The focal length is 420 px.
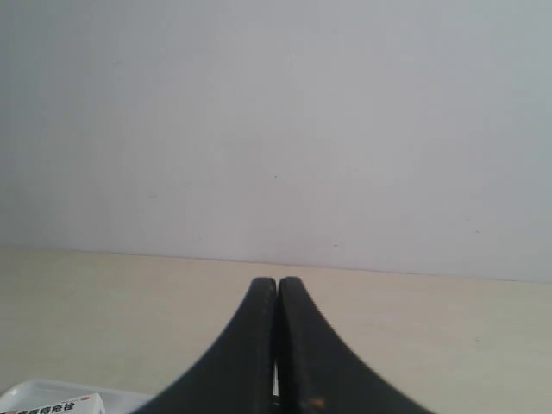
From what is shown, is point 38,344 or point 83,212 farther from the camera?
point 83,212

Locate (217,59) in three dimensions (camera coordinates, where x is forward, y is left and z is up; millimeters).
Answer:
(608, 81, 188)

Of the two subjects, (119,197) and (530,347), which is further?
(119,197)

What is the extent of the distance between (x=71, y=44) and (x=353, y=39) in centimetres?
42.8

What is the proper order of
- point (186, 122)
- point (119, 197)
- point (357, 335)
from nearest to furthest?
point (357, 335) → point (186, 122) → point (119, 197)

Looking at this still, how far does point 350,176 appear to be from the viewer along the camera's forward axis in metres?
0.629

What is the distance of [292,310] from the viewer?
0.095 metres

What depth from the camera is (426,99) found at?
55.9 cm

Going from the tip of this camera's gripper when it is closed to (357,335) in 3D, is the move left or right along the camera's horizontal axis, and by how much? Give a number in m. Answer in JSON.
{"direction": "right", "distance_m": 0.107}

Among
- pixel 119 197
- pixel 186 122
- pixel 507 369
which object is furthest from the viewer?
pixel 119 197

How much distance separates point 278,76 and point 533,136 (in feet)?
1.115

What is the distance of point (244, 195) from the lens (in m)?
0.690

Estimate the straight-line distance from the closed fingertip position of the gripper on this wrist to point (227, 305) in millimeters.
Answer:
536

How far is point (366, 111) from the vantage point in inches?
22.98

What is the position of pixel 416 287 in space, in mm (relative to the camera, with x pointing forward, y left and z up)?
(630, -208, -142)

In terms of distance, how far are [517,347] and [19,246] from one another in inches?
35.17

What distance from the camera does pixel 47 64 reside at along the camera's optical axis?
2.242ft

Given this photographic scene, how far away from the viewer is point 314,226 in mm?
681

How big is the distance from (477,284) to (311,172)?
290mm

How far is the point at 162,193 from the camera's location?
0.731 m

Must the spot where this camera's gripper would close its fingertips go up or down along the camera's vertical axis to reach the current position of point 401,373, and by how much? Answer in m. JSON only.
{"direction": "down", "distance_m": 0.176}

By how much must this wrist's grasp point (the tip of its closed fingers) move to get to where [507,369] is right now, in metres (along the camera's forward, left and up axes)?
(0.360, -0.261, -0.168)

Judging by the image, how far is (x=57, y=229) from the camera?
831mm

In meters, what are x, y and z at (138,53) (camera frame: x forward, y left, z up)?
(0.636, 0.203, 0.204)

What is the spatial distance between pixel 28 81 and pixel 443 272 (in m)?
0.732

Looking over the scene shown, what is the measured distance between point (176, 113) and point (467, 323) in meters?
0.507

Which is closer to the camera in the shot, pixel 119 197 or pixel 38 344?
pixel 38 344
